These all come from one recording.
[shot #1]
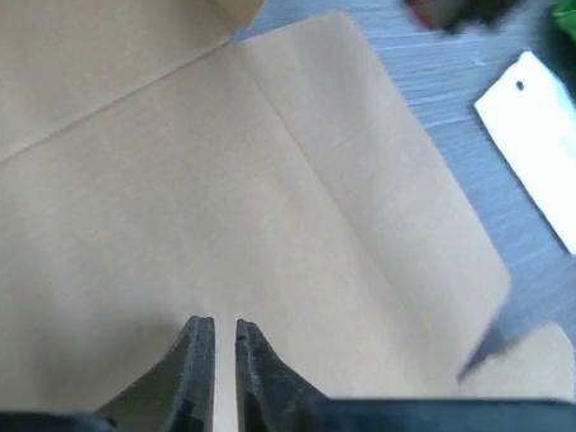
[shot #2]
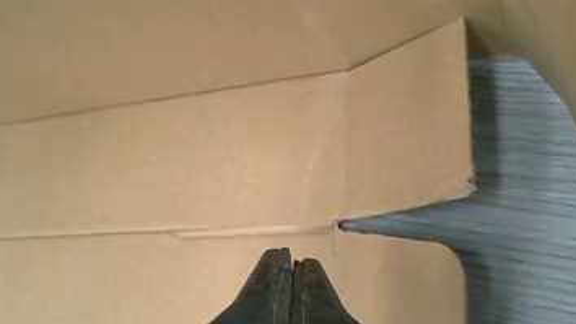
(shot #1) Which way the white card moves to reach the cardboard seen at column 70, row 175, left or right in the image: left.
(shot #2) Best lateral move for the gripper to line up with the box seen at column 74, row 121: left.
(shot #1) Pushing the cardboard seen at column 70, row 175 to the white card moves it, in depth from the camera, farther
